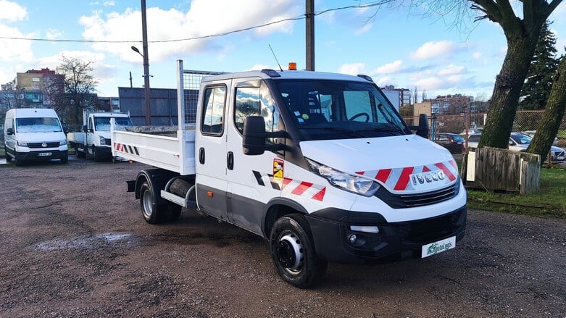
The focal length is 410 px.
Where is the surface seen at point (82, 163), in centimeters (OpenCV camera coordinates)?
(-893, 19, 1854)

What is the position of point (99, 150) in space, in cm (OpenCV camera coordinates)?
(-815, -39, 1846)

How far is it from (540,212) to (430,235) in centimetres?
439

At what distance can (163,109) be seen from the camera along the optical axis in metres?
13.7

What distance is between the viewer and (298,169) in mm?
4043

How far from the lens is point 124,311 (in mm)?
3923

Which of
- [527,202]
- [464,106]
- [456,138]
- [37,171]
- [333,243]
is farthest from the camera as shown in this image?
[464,106]

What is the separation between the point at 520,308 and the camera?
3.80 m

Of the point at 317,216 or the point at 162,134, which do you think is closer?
the point at 317,216

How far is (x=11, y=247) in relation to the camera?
19.6ft

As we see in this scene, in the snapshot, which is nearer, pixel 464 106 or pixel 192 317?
pixel 192 317

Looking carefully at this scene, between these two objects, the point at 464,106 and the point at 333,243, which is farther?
the point at 464,106

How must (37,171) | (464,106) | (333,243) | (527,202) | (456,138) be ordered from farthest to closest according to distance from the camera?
(464,106)
(456,138)
(37,171)
(527,202)
(333,243)

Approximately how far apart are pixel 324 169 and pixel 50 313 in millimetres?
2914

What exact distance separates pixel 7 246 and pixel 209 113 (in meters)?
3.62

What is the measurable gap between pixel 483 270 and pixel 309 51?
298 inches

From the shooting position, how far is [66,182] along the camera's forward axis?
12565mm

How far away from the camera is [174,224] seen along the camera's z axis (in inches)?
281

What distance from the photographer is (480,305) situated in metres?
3.88

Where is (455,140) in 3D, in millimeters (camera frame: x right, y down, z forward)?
(9001, -947, 21616)

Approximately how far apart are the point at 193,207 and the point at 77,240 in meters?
1.94

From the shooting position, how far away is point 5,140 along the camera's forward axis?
19393 millimetres

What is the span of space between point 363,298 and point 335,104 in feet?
6.92
